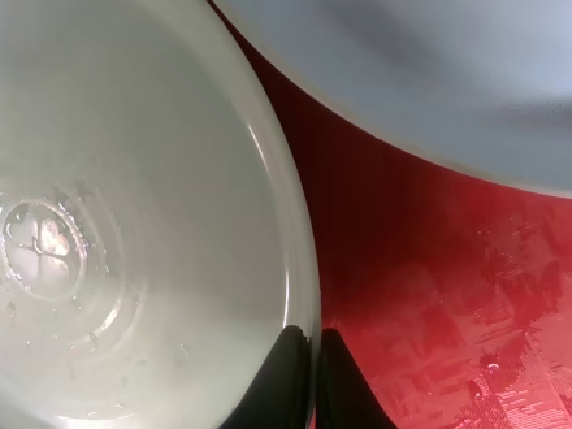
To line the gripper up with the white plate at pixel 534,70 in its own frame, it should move 43 mm right and 59 mm up.
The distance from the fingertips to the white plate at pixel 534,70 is 74 mm.
